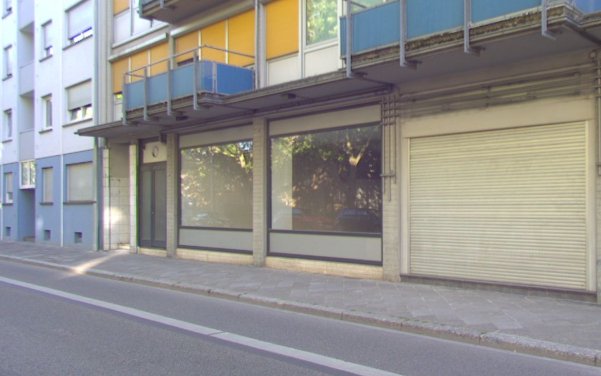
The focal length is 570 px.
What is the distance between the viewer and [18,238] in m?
26.4

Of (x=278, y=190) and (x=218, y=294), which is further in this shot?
(x=278, y=190)

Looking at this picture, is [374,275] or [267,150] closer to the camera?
[374,275]

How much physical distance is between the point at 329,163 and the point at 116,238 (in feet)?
24.4

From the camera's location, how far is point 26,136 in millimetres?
25631

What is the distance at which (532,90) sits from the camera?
8.40 m

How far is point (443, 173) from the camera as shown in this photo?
9.66 metres

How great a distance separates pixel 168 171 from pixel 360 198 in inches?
301

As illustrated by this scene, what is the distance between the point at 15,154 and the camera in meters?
26.5

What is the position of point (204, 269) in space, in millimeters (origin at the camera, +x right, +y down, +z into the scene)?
(-2169, 1838, 13541)

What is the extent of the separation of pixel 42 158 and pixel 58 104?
2.59 meters

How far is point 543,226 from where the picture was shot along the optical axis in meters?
8.26

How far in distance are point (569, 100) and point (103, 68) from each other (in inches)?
625

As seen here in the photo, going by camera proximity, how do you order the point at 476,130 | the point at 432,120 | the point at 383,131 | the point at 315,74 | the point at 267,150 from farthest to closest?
1. the point at 267,150
2. the point at 315,74
3. the point at 383,131
4. the point at 432,120
5. the point at 476,130

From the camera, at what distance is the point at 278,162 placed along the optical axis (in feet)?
44.4

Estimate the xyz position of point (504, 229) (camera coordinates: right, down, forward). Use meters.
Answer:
(3.27, 0.64, 8.76)

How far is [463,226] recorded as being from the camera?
9.35 metres

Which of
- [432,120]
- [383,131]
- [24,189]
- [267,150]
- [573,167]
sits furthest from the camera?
[24,189]

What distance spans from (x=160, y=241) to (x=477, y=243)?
34.2 feet

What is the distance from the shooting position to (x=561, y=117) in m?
8.07

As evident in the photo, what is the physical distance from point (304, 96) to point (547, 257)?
5730 millimetres

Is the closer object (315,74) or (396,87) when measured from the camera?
(396,87)

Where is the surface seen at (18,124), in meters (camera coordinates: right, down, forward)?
(-12.09, -2.67, 26.53)
